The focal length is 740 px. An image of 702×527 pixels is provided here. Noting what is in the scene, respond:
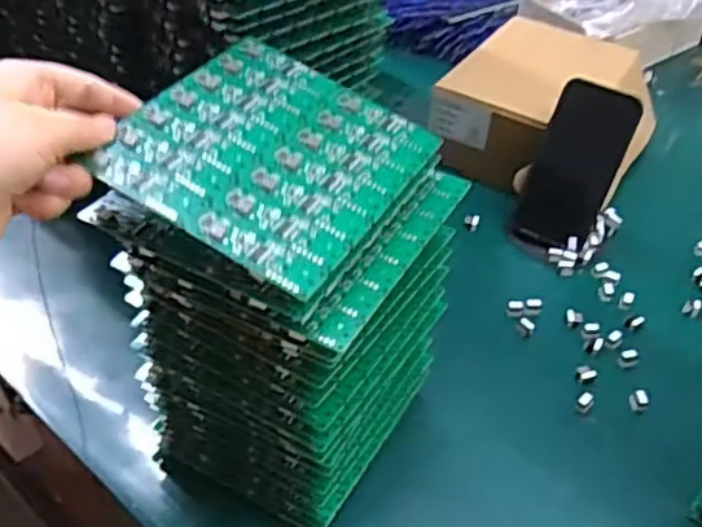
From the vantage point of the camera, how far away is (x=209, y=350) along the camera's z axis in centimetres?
41.8

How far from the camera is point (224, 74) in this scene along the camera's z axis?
16.88 inches

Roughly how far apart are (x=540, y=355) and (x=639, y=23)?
0.53 meters

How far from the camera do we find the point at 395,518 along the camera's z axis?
47.5 cm

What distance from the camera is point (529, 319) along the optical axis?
0.62 m

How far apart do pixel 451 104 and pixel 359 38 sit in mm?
169

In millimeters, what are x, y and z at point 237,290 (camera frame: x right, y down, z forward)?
(-55, 13, 361)

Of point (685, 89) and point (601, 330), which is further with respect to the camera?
point (685, 89)

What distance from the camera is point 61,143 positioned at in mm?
333

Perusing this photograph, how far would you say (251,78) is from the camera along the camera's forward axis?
43.2 cm

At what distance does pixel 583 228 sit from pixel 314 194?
1.246 feet

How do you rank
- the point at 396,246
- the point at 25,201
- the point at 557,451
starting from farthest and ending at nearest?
the point at 557,451 > the point at 396,246 > the point at 25,201

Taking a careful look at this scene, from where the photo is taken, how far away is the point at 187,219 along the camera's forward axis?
35.5 centimetres

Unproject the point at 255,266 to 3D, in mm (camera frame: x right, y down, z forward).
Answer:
(-44, 1, 347)

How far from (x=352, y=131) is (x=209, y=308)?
128mm

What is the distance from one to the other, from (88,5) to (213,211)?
1.248 ft

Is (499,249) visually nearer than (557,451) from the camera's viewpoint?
No

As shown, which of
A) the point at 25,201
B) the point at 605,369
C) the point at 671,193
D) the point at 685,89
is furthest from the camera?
the point at 685,89

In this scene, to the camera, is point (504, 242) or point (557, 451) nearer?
point (557, 451)

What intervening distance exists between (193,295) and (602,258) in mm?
430

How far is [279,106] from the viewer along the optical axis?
1.386 ft

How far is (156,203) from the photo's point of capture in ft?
1.19

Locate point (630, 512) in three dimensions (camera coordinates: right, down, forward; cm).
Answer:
(19.1, 17.0, 49.4)
